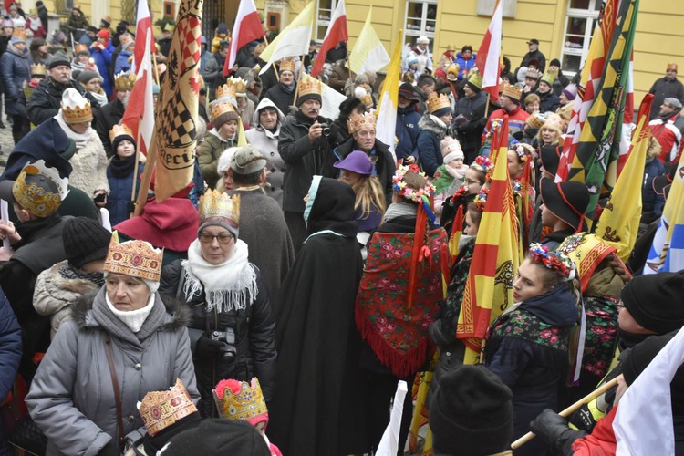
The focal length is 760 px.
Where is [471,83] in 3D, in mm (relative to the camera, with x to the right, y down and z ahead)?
(2005, -2246, 11750)

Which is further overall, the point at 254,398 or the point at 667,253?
the point at 667,253

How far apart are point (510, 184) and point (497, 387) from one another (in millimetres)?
1934

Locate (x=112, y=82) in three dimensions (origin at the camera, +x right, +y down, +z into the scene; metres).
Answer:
(-4.75, -3.01, 15.65)

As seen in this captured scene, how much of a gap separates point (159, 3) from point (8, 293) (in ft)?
80.7

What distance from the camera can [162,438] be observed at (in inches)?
115

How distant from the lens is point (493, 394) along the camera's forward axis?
248 cm

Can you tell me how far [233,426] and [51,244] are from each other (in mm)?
2280

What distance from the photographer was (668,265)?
173 inches

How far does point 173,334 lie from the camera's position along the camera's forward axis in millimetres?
3404

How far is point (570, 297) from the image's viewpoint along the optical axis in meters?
3.70

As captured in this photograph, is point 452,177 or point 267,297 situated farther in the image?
point 452,177

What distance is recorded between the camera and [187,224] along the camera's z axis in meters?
4.44

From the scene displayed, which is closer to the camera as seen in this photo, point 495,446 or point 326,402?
point 495,446

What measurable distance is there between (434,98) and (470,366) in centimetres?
707

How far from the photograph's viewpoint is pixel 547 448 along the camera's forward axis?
3844mm

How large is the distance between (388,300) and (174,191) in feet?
4.60

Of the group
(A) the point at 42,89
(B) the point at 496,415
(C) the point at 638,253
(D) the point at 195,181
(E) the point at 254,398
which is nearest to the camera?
(B) the point at 496,415

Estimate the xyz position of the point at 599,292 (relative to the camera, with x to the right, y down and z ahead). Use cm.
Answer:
(142, 35, 416)

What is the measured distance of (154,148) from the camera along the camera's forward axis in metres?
4.49

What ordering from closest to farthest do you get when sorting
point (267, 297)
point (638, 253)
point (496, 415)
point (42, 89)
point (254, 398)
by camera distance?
point (496, 415) < point (254, 398) < point (267, 297) < point (638, 253) < point (42, 89)

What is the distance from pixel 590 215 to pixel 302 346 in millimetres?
2193

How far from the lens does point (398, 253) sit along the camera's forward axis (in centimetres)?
433
